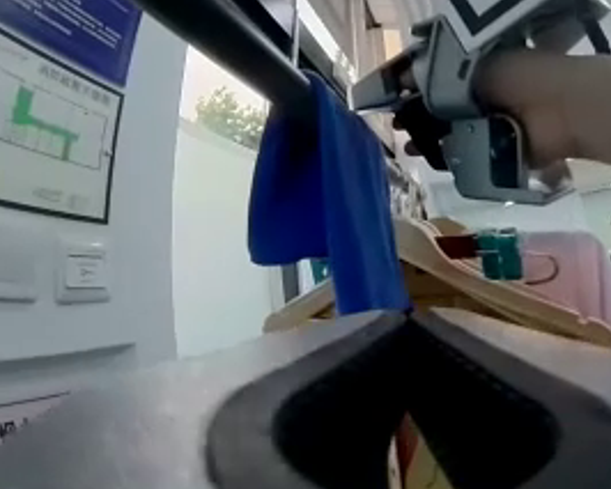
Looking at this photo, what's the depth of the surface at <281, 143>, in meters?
0.20 m
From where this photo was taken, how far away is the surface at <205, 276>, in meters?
1.23 m
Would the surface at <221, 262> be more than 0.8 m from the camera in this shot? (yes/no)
yes
